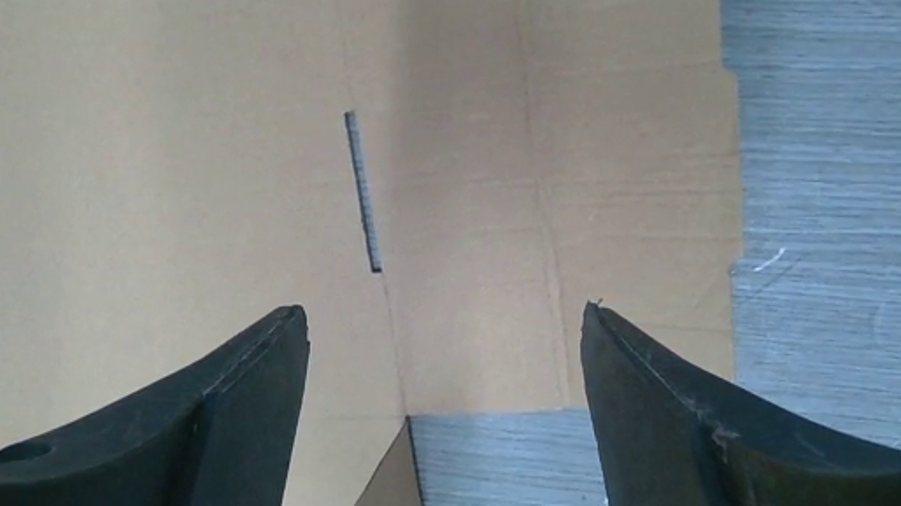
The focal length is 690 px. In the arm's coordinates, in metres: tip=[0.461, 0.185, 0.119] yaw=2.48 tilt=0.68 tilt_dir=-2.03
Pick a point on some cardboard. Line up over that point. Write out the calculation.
Cardboard: pixel (135, 72)
Spot straight below the gripper: (487, 224)
Error right in the image ~ -0.131 m
Error up in the image ~ 0.054 m
Image right, in the arm's axes = (cos(yaw), sin(yaw)) = (cos(2.48), sin(2.48)) = (-0.789, 0.614)
Image up, in the arm's axes = (-sin(yaw), cos(yaw)) = (-0.614, -0.789)
Move = error right * image right + error up * image up = -0.131 * (-0.789, 0.614) + 0.054 * (-0.614, -0.789) = (0.070, -0.123) m
Goal = tip + move = (0.461, 0.185) + (0.070, -0.123) = (0.531, 0.062) m
Length of the move = sqrt(0.070**2 + (-0.123)**2) = 0.142 m
Lined up already (within 0.02 m)? 0.142 >= 0.02, so no
